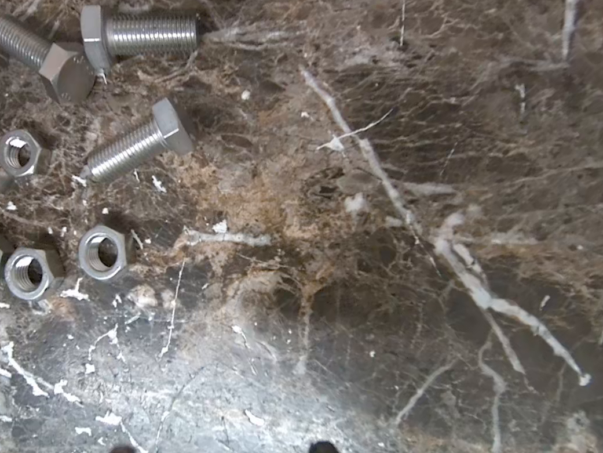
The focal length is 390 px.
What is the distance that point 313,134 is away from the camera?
185 mm

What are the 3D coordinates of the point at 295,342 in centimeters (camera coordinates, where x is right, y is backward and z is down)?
(-0.4, -18.4, 5.0)

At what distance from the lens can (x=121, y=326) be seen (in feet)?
0.587

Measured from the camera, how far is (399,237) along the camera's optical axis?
18.6cm

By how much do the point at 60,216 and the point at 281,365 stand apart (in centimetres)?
12.9

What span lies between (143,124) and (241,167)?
0.048 meters

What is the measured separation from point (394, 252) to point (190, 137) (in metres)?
0.102

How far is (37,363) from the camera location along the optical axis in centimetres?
17.6

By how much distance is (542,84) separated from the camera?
0.190 meters

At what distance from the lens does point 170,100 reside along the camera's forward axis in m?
0.158

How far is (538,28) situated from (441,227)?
0.281 feet

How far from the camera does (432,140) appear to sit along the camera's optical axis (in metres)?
0.187

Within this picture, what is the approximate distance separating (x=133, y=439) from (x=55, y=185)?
0.126 m

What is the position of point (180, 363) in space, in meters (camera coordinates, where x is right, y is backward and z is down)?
(-0.059, -0.180, 0.062)

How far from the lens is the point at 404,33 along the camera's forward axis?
18.7cm

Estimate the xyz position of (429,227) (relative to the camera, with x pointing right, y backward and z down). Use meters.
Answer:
(0.053, -0.187, 0.001)

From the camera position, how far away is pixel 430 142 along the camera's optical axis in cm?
18.7

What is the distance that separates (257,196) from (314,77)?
56 millimetres
